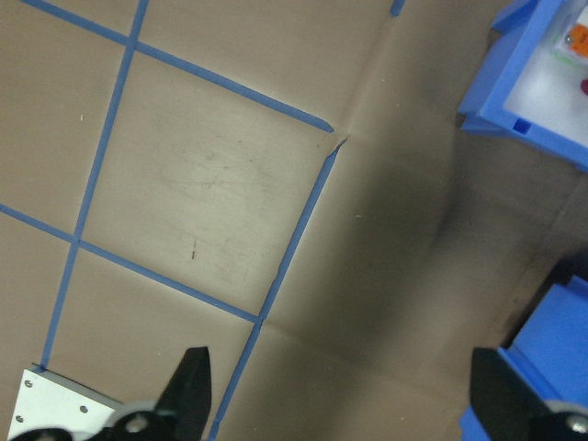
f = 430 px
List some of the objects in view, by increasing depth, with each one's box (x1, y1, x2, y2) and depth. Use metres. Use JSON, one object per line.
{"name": "blue plastic bin", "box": [460, 277, 588, 441], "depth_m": 0.399}
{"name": "white metal plate", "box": [8, 369, 114, 439], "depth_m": 0.560}

